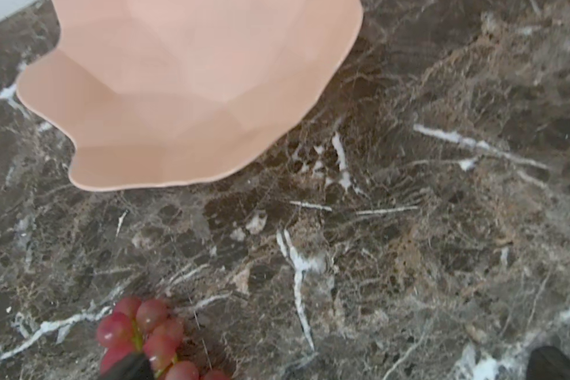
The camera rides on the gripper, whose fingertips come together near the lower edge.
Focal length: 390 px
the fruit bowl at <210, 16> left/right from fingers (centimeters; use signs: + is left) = 10.9
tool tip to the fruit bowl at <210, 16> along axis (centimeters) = 28.3
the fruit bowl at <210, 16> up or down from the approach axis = up
